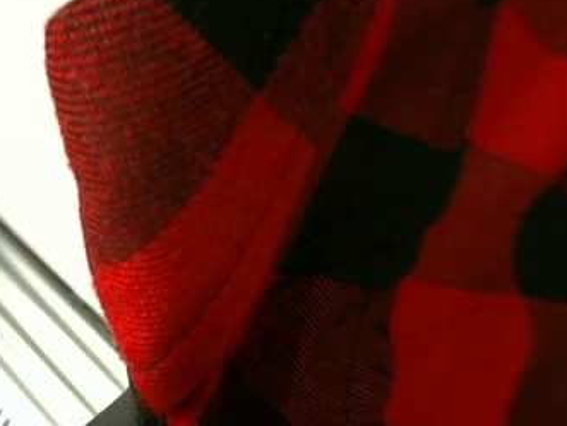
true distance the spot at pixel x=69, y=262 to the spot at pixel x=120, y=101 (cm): 46
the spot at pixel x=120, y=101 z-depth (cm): 7
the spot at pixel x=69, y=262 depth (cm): 50
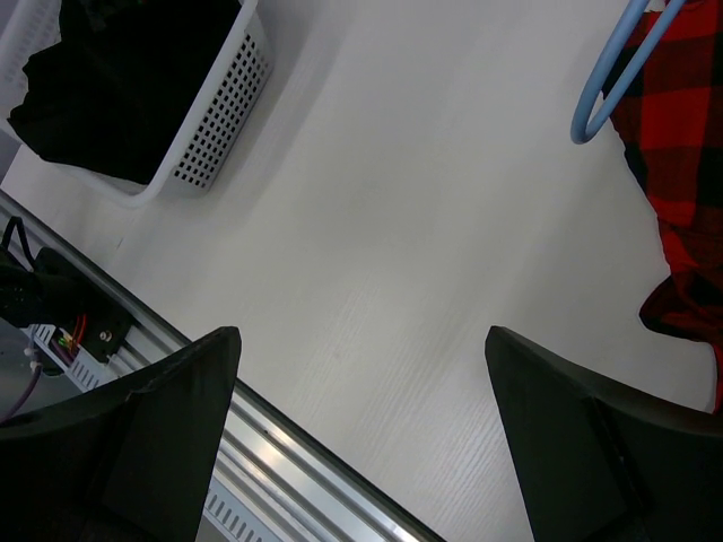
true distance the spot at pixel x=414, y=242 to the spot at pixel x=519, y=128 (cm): 14
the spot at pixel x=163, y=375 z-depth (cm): 10
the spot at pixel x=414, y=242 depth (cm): 43
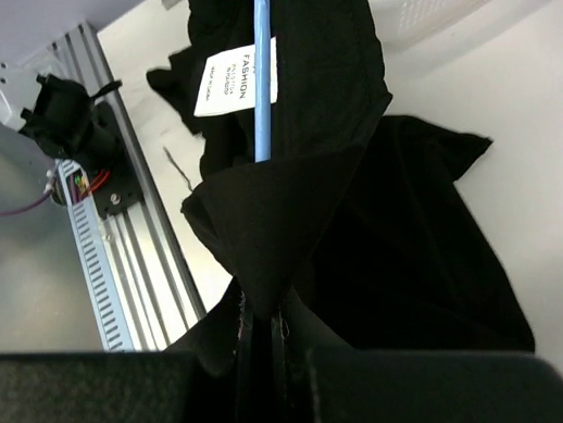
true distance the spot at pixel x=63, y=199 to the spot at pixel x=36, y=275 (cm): 12
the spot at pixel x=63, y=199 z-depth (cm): 62
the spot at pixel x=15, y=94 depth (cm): 47
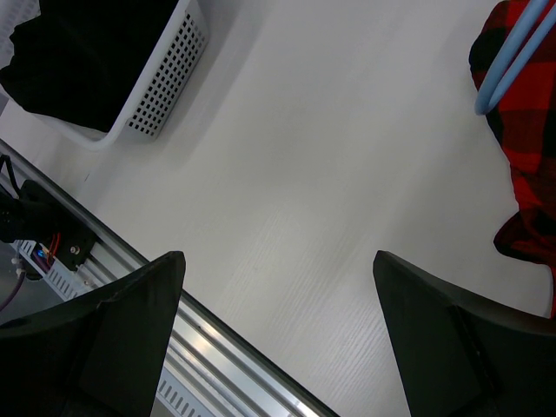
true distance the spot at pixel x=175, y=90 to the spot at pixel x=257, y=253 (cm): 26
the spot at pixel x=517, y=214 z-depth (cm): 34
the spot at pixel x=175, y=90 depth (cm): 49
